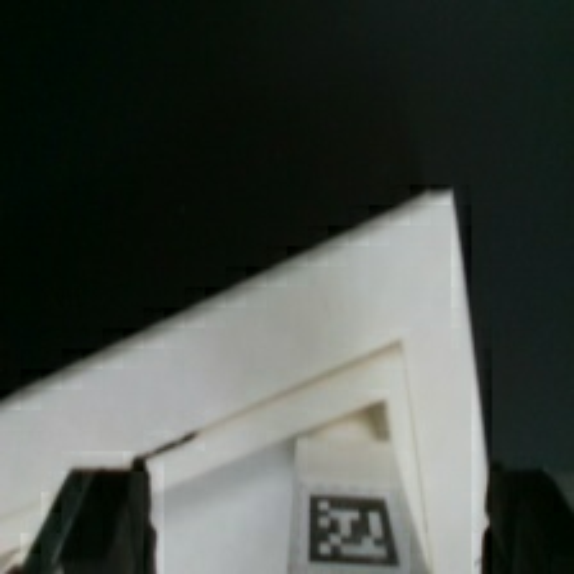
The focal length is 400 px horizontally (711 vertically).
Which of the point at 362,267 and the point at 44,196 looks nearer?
the point at 362,267

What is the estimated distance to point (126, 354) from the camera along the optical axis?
0.136m

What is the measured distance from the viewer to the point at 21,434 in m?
0.142

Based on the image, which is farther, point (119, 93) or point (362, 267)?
point (119, 93)

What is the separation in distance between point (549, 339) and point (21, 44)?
211 millimetres

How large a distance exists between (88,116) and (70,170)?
0.014m

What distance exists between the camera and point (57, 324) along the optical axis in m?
0.164

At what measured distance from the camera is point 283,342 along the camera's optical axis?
13.0 centimetres

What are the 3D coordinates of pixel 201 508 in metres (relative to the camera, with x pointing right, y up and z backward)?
(-0.036, -0.052, -0.164)

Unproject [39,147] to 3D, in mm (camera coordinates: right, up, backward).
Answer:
(-99, 30, -159)

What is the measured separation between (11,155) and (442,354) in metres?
0.166

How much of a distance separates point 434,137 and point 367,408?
6.1 cm

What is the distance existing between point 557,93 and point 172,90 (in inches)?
5.51

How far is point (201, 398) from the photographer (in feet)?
0.440

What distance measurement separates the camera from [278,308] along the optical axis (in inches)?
5.09

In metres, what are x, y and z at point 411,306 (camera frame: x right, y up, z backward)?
(0.037, -0.004, -0.126)

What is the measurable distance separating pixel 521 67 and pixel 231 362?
0.117 m

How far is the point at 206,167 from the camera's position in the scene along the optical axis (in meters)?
0.155

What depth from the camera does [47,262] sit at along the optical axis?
0.163 m

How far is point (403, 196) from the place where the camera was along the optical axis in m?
0.150

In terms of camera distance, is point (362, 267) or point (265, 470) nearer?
point (362, 267)
